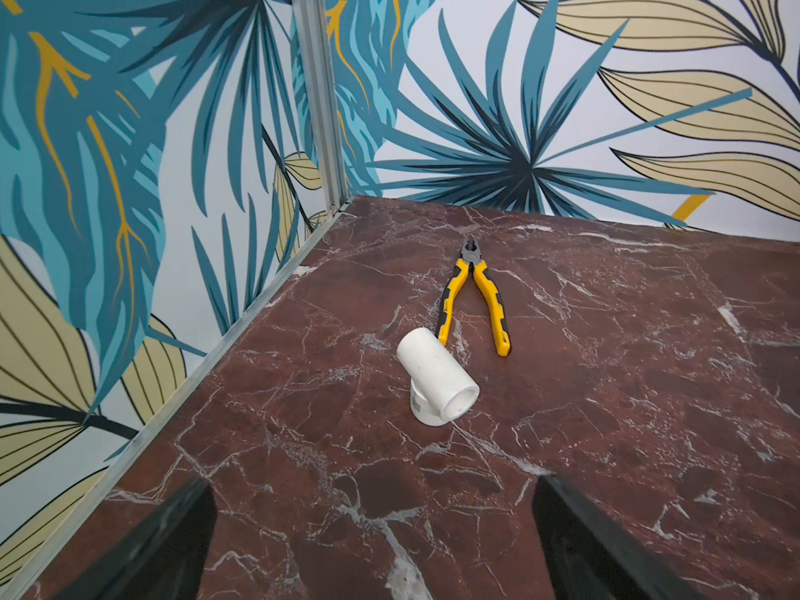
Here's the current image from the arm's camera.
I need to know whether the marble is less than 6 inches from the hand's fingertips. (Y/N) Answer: N
